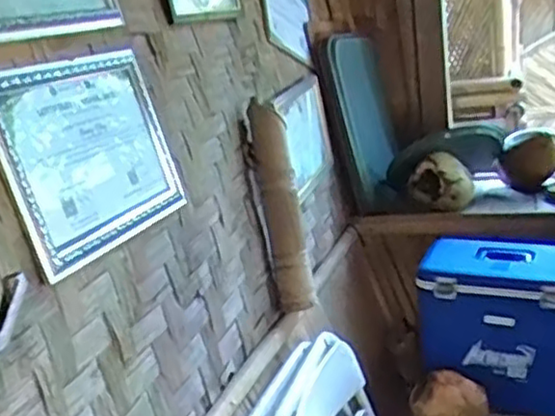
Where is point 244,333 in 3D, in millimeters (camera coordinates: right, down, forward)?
(-62, 235, 1316)

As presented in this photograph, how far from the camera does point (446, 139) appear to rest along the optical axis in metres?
2.070

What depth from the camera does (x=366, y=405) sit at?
1440 millimetres

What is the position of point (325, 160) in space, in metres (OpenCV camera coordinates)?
(0.130, -0.130, 1.919)

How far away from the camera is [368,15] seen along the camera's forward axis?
2.307 metres

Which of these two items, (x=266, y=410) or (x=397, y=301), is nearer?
(x=266, y=410)

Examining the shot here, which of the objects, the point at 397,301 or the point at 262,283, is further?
the point at 397,301

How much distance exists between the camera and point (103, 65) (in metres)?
1.031

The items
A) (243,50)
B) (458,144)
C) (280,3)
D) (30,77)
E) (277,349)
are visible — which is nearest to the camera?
(30,77)

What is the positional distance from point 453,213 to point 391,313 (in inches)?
12.59

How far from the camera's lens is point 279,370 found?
4.495ft

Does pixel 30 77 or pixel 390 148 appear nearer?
pixel 30 77

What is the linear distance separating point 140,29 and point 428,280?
0.848 metres

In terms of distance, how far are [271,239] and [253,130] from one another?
22.8 centimetres

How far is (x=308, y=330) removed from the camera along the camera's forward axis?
147.7 cm

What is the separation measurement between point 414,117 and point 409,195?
0.925 feet

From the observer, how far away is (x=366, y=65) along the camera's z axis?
2114mm

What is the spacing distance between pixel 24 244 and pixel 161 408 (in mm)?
345

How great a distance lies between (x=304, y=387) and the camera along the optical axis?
51.34 inches

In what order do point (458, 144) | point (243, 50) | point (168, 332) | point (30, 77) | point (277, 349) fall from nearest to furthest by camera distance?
point (30, 77) < point (168, 332) < point (277, 349) < point (243, 50) < point (458, 144)

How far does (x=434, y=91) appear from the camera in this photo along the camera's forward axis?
7.620 feet

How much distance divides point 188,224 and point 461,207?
97.0 cm

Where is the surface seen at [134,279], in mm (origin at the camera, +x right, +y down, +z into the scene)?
(-208, 104, 1024)
